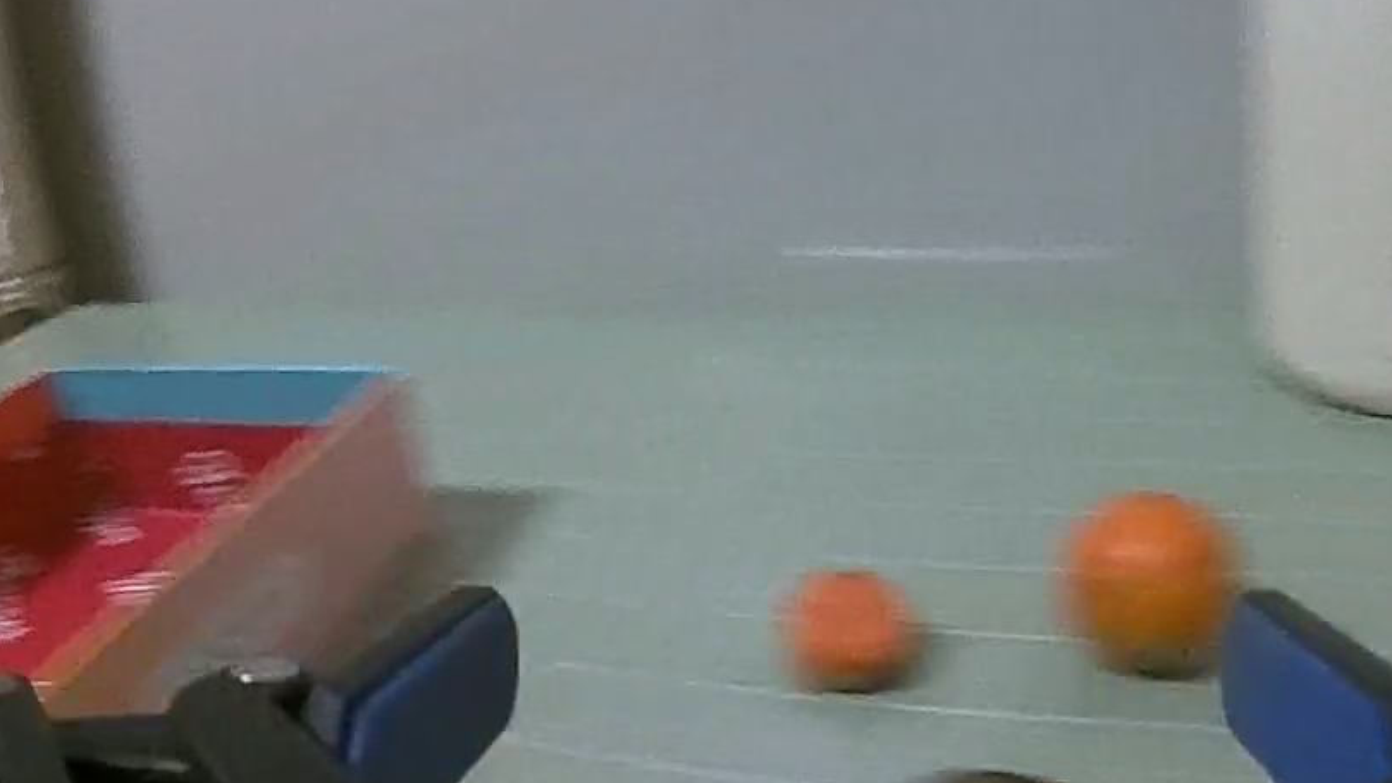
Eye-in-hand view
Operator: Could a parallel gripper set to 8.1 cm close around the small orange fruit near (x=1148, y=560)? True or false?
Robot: true
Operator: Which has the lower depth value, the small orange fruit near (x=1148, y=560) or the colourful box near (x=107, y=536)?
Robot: small orange fruit
